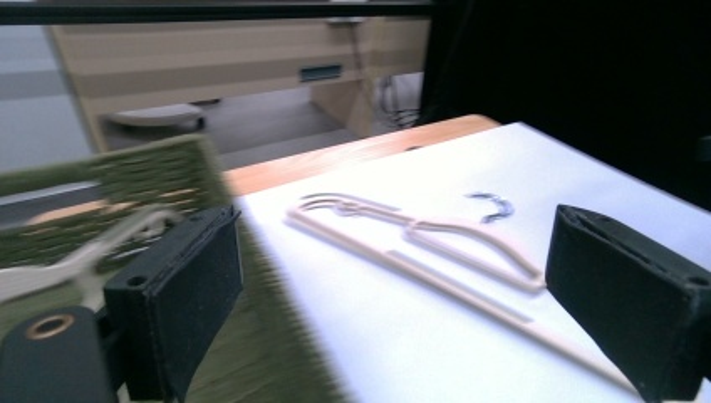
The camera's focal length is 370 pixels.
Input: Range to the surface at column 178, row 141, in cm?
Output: 32 centimetres
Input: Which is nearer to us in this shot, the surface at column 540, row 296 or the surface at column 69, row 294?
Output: the surface at column 69, row 294
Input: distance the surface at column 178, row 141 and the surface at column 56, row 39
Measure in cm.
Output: 112 centimetres
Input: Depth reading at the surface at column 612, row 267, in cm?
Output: 8 centimetres
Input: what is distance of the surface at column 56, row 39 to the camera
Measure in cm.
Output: 107 centimetres
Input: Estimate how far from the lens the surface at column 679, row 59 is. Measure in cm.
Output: 86 centimetres
